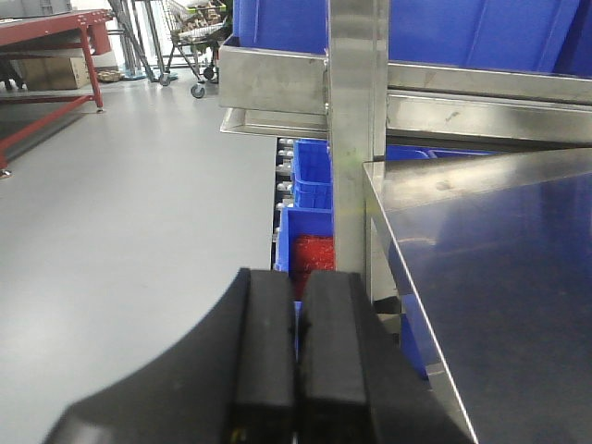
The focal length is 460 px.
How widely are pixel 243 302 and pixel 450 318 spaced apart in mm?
240

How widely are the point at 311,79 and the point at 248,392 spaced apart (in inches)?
20.15

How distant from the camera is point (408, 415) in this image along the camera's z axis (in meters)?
0.070

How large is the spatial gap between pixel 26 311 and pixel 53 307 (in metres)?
0.084

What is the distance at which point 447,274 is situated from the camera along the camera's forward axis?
0.348 m

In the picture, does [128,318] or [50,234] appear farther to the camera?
[50,234]

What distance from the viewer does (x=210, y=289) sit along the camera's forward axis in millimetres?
1592

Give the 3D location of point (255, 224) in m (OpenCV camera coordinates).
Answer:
(-0.126, 0.098, 1.981)

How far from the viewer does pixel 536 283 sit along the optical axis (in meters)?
0.334

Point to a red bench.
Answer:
(46, 28)

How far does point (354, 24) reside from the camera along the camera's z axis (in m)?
0.479

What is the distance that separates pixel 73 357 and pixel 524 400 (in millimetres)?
1374

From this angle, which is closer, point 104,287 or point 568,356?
point 568,356

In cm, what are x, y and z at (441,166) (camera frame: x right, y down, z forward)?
(17.9, -4.0, 52.2)

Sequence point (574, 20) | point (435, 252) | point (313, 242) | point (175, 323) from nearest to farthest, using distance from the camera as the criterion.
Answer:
1. point (435, 252)
2. point (574, 20)
3. point (313, 242)
4. point (175, 323)

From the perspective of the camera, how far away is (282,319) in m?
0.097

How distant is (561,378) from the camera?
0.254m

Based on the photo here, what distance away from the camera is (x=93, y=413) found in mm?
62
